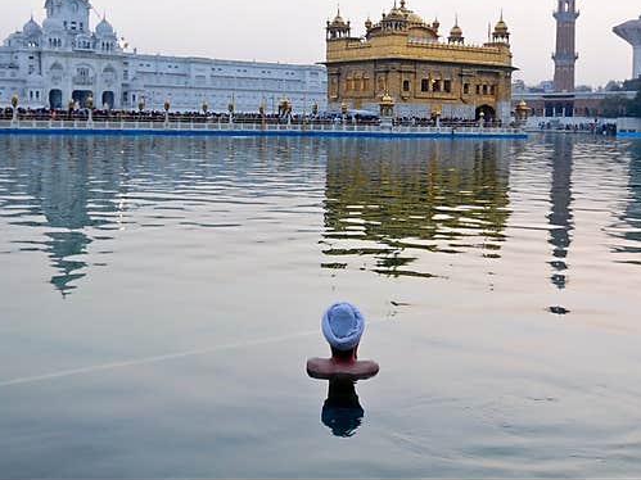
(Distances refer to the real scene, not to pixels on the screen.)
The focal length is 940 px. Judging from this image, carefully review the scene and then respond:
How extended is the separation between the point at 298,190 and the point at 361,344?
12.7 m

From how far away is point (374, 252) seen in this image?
11460mm

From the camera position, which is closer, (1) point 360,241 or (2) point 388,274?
(2) point 388,274

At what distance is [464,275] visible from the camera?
33.0ft

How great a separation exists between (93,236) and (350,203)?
236 inches

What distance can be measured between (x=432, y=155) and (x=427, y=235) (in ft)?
79.9

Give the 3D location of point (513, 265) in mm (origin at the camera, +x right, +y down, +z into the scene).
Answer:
(2208, 284, 10828)

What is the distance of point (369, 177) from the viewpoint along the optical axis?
2374cm

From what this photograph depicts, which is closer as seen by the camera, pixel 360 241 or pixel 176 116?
pixel 360 241

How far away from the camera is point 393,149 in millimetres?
42991

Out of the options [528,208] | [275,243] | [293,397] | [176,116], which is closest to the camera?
[293,397]

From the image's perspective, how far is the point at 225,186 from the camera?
20.7 meters

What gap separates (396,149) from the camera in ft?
141

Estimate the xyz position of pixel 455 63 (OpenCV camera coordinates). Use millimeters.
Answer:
(10540, -13793, 72981)

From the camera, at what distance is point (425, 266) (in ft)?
34.5

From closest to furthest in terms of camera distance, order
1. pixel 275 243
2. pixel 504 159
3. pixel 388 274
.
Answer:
pixel 388 274
pixel 275 243
pixel 504 159

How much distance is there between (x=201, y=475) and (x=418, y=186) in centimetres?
1681

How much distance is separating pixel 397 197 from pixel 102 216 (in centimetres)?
635

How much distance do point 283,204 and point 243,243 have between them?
476cm

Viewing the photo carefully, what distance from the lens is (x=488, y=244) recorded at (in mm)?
12349

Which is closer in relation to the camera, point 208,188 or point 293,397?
point 293,397

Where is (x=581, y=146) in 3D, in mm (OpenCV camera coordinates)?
(15626, -5583, 56196)

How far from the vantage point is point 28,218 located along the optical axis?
14076 millimetres
